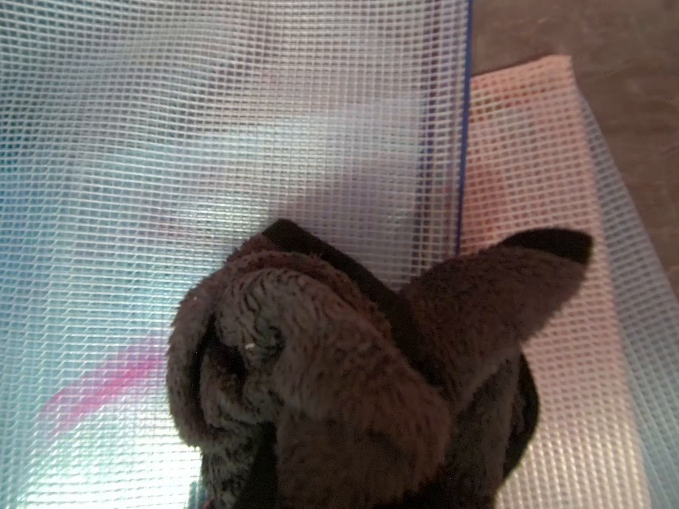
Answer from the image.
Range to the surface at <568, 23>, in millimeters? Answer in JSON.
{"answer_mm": 117}
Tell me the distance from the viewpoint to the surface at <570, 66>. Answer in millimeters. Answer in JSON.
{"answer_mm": 117}
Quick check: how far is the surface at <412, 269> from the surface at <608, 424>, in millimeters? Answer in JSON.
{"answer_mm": 87}
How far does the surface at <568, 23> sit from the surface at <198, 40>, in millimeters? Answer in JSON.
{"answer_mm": 145}
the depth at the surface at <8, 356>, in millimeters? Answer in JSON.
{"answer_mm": 99}
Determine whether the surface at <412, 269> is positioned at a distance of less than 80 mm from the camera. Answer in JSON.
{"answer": false}
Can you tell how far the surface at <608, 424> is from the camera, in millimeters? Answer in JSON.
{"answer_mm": 112}
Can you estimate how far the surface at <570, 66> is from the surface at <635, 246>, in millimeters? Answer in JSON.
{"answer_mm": 68}
